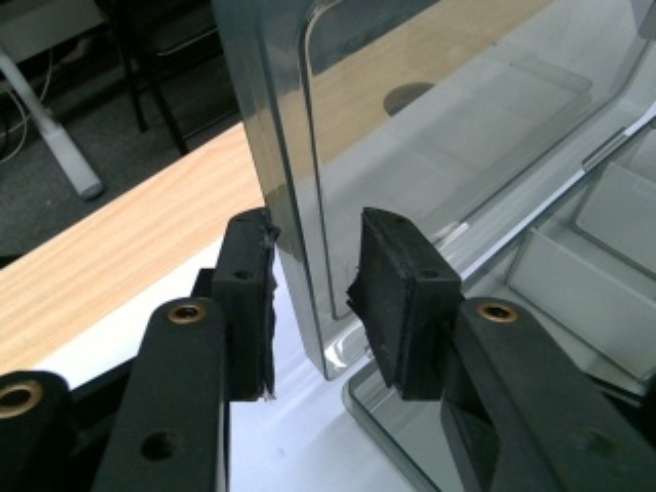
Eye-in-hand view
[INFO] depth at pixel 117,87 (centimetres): 156.1
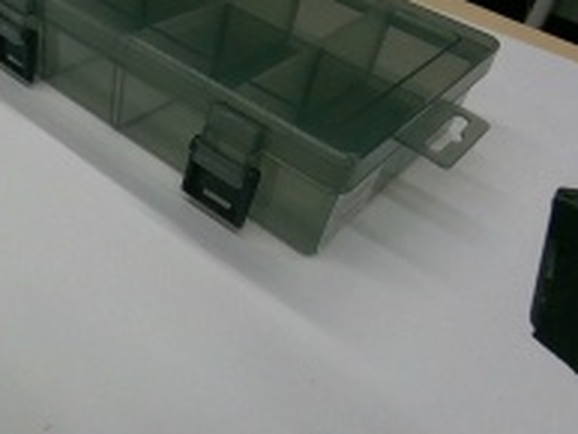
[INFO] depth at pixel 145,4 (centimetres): 30.4
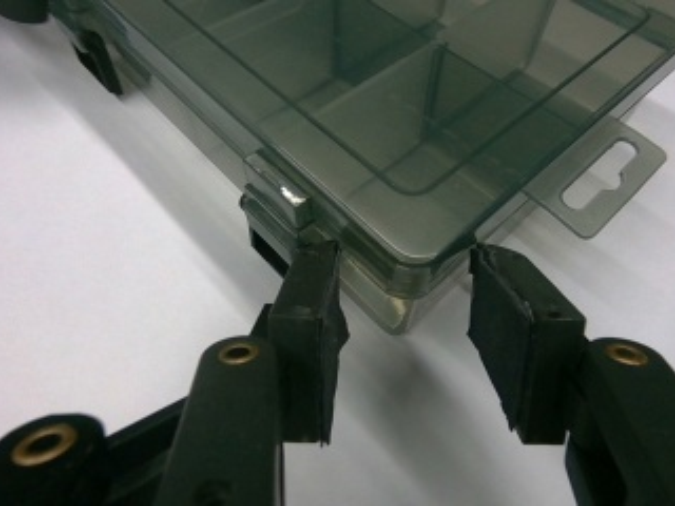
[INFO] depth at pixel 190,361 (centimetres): 13.0
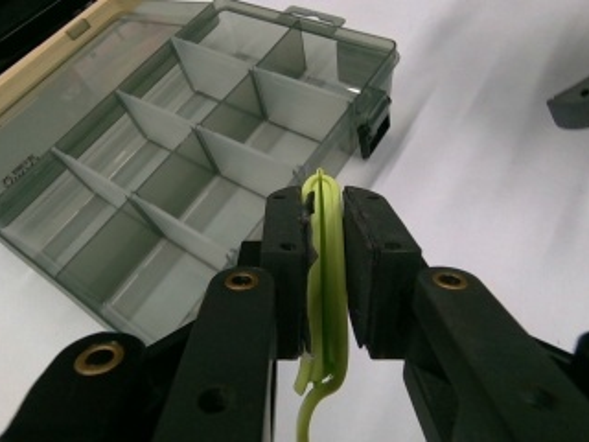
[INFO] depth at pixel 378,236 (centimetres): 8.4
